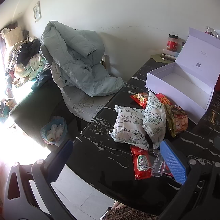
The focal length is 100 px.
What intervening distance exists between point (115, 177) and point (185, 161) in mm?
155

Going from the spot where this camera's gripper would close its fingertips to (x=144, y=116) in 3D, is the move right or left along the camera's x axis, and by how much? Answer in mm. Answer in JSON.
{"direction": "right", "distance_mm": 60}

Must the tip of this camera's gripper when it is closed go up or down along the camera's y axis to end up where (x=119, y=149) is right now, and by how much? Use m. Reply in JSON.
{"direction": "down", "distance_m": 0.053}

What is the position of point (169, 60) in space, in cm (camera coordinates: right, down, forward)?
(37.0, -31.2, 52.0)

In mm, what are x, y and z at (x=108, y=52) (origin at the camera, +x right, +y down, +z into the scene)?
(-23, -513, 835)

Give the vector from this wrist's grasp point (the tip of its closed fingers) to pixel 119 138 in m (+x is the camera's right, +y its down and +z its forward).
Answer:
(0.012, 0.025, 0.076)

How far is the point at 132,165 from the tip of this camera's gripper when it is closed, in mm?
105

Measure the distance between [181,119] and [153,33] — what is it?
0.626m

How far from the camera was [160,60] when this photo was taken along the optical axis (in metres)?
0.514

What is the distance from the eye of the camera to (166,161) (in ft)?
0.287

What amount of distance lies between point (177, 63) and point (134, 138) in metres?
0.415

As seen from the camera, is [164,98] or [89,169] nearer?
[89,169]

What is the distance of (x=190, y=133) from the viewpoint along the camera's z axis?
21.1 cm

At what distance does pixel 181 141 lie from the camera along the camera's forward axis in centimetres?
20.3

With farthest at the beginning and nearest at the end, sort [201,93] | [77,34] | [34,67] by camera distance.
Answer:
[34,67]
[77,34]
[201,93]

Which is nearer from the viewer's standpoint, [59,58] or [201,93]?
[201,93]

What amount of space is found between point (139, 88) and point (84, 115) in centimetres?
45.5

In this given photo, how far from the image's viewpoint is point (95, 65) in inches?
33.54

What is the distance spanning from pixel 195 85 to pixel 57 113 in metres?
1.057

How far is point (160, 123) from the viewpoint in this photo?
0.572 ft

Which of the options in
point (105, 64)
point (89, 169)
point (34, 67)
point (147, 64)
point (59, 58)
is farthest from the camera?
point (34, 67)

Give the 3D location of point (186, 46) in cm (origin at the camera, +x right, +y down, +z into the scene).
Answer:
(37.1, -31.5, 33.8)

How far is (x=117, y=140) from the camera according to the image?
212mm

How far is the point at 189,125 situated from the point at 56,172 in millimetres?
309

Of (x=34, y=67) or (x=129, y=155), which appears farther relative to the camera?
(x=34, y=67)

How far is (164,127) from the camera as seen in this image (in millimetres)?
183

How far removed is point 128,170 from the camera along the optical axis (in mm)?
181
